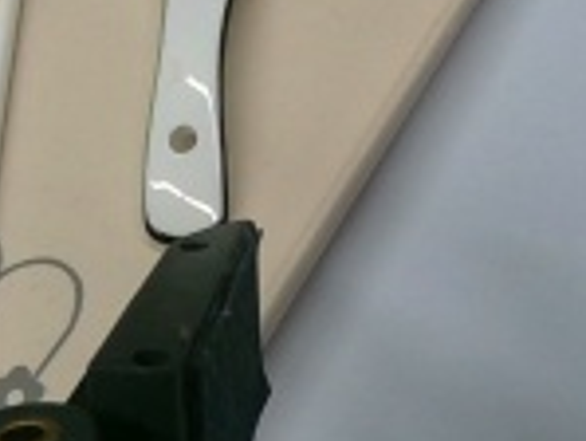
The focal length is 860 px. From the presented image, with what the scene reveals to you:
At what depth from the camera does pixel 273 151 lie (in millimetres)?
184

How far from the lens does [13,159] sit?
0.649 ft

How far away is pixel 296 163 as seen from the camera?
0.593 ft

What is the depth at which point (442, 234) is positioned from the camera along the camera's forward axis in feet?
0.551

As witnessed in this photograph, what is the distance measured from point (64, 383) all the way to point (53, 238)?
0.034 meters

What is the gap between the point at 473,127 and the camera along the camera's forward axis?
7.08 inches

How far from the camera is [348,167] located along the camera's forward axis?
170 millimetres

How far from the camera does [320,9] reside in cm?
20.4

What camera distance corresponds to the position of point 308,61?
7.72 inches

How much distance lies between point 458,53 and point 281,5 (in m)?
0.045

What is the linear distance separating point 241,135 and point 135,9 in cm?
5.2

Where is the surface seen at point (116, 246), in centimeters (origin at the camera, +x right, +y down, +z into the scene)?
(-3.6, 0.5, 17.9)

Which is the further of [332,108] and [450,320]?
[332,108]

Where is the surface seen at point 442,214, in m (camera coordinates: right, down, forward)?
(0.030, -0.001, 0.170)

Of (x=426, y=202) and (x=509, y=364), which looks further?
(x=426, y=202)

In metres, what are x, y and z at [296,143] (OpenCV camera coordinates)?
(0.001, -0.016, 0.184)

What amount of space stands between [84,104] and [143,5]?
3.2 centimetres

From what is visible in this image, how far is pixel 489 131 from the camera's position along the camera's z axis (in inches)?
7.04

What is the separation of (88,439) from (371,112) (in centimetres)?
12.5

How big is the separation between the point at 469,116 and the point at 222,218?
0.187 ft
